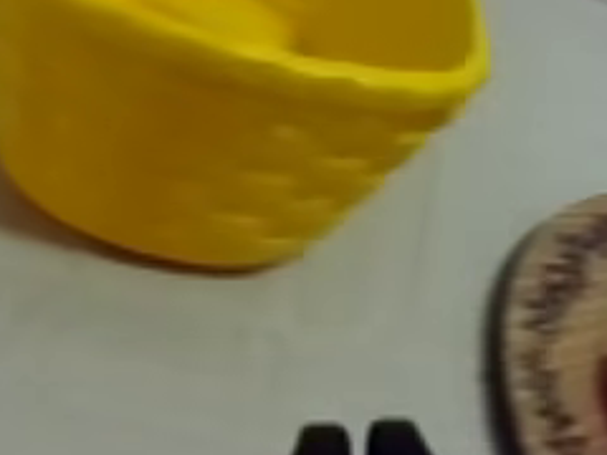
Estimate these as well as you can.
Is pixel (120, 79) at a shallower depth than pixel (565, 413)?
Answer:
yes
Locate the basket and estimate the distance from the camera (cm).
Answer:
(180, 163), 33.5 centimetres
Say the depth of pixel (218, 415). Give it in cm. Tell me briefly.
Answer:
Looks like 34.1 centimetres.
